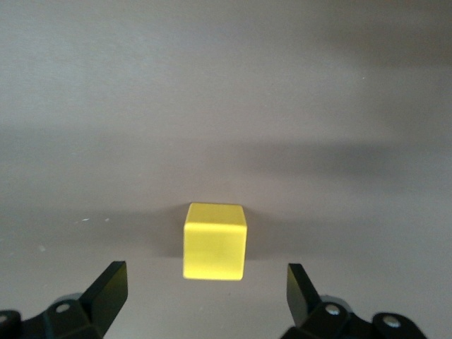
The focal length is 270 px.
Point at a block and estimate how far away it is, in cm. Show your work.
Location: (213, 241)
Opposite edges: (213, 280), (216, 204)
Span in pixels = sqrt((216 - 213)^2 + (280 - 204)^2) = 76 px
Physical span ≈ 6.8 cm
Distance = focal length * physical span / span in pixels = 270 * 6.8 / 76 = 24.2 cm
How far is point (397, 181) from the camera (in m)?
0.271
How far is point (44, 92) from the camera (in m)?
0.235
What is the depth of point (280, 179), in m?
0.265
